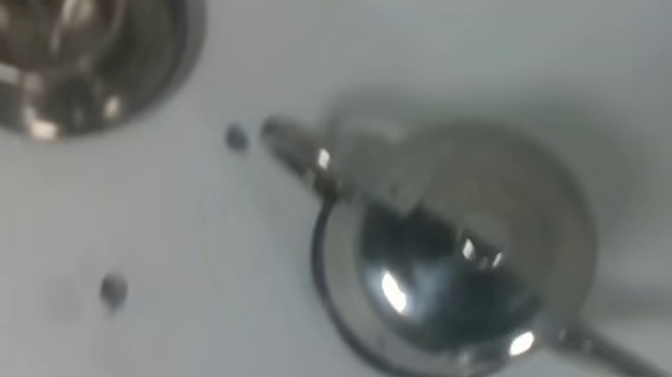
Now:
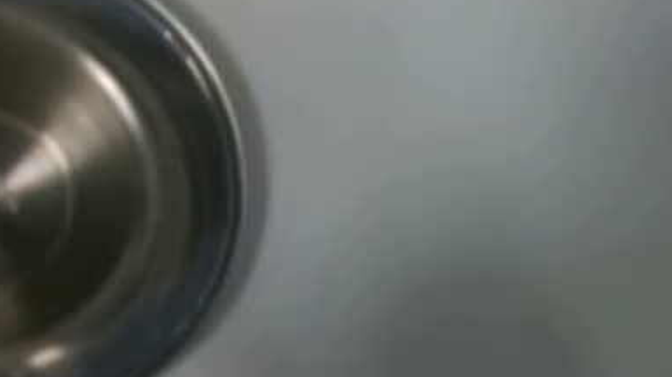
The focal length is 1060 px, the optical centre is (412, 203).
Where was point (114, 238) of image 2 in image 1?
[114, 20]
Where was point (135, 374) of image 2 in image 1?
[147, 92]
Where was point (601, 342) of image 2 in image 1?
[413, 28]
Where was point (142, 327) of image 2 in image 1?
[143, 66]
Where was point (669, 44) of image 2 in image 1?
out of view
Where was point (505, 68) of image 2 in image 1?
out of view
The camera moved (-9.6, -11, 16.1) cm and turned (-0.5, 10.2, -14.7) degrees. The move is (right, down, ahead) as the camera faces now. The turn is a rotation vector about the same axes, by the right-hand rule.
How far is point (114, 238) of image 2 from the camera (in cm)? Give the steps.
Same point in image 1: (114, 20)
Lens distortion: small
Corrected for the turn = (114, 20) rotated by (0.5, -10.2, 14.7) degrees = (-38, -101)
Parallax in y = -101 - 238 = -339 px
Pixels from centre = -101 - 203 = -304 px
Depth = (focal length × move down - pixels from centre × move ahead) / parallax = (1060 × (-11) - (-304) × 16.1) / (-339) = (-11660 - (-4894.4)) / (-339) = -6765.6 / (-339) = 20.0 cm
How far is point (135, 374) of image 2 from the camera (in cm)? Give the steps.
Same point in image 1: (147, 92)
Lens distortion: small
Corrected for the turn = (147, 92) rotated by (0.5, -10.2, 14.7) degrees = (-22, -17)
Parallax in y = -17 - 374 = -391 px
Pixels from centre = -17 - 203 = -220 px
Depth = (focal length × move down - pixels from centre × move ahead) / parallax = (1060 × (-11) - (-220) × 16.1) / (-391) = (-11660 - (-3542)) / (-391) = -8118 / (-391) = 20.8 cm
